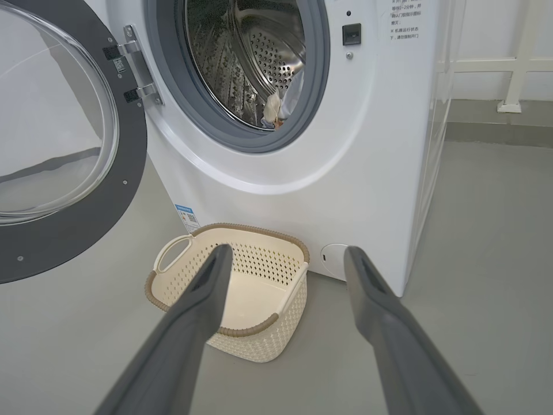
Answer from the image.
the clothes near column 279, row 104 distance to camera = 20.2 inches
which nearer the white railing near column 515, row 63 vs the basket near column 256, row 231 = the basket
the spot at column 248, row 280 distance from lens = 25.2 inches
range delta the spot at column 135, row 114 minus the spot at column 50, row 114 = 3.9 inches
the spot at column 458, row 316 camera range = 18.8 inches
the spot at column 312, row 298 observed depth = 22.1 inches
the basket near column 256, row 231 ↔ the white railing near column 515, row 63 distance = 36.3 inches
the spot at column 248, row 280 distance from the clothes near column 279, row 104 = 15.1 inches
